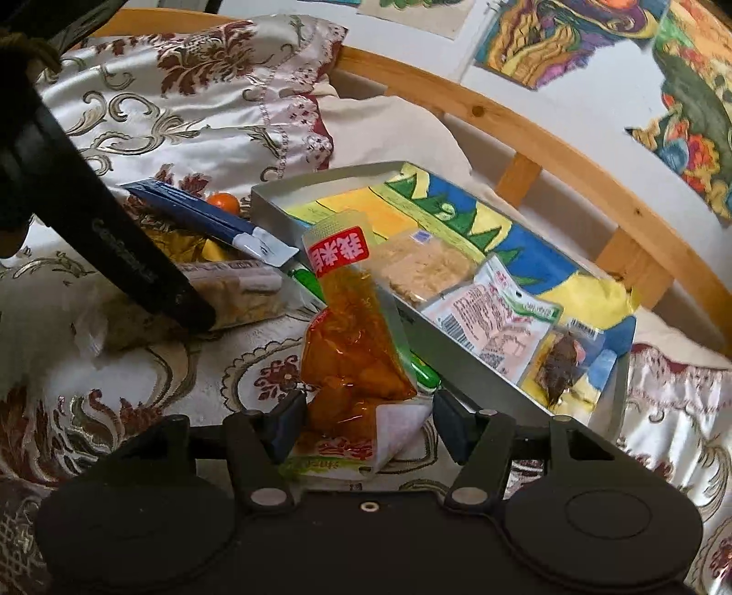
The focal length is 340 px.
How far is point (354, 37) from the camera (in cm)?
56.9
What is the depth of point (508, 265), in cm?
36.1
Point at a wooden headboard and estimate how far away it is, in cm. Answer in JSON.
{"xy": [644, 251], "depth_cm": 36.5}
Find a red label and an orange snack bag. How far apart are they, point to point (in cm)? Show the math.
Red label: at (347, 246), depth ≈ 13.0 cm
Orange snack bag: at (349, 358), depth ≈ 14.5 cm
Offset in the image plane ≈ 4.5 cm
Depth offset = 14.5 - 13.0 = 1.5 cm
Distance = sqrt(offset in the image plane^2 + depth offset^2) = sqrt(4.5^2 + 1.5^2) = 4.7 cm
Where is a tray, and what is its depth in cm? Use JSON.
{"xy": [466, 375], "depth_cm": 20.9}
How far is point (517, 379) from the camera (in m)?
0.210
